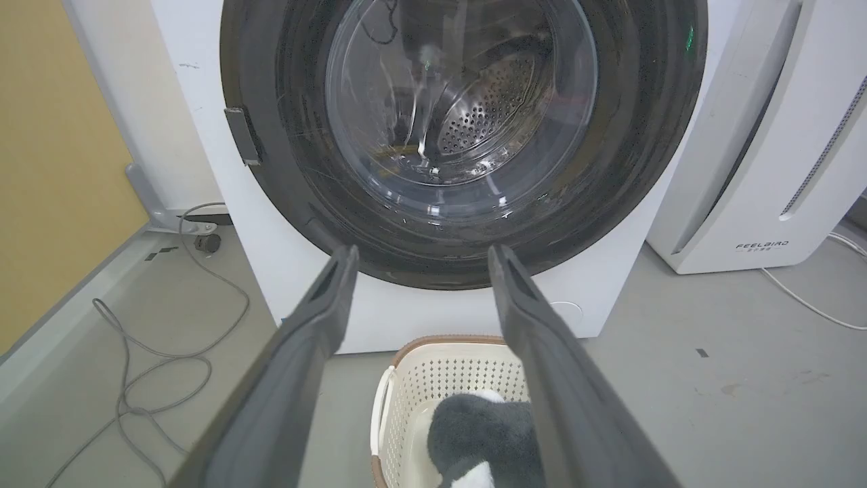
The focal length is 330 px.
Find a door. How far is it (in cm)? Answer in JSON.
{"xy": [423, 251], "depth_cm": 45.9}
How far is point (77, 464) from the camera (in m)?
0.507
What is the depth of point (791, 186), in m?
0.647
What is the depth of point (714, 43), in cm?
34.9
